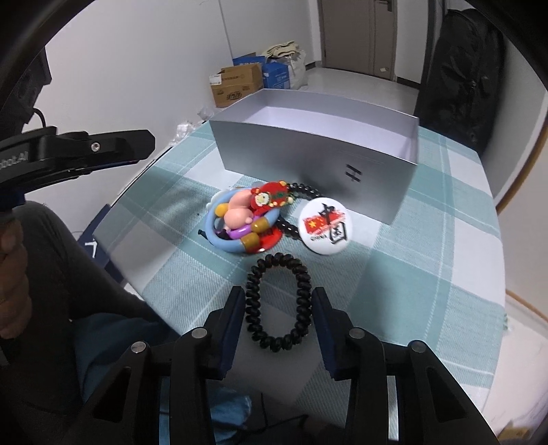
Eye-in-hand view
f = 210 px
Determine whether point 291,353 is positioned at a distance of less than 8 cm from the camera.
(A) Yes (B) No
(B) No
How far is point 168,227 located from point 291,353?
(A) 4 cm (B) 9 cm (C) 15 cm (D) 6 cm
(C) 15 cm
Where along the depth axis is point 164,191, counting from the camera?
(A) 43 cm (B) 21 cm (C) 30 cm
(B) 21 cm
From the camera's point of view, is point 307,288 more than 30 cm away?
(A) Yes (B) No
(B) No
Which has the larger distance to the camera, point 150,356 or point 301,339?
(A) point 301,339 (B) point 150,356
(A) point 301,339
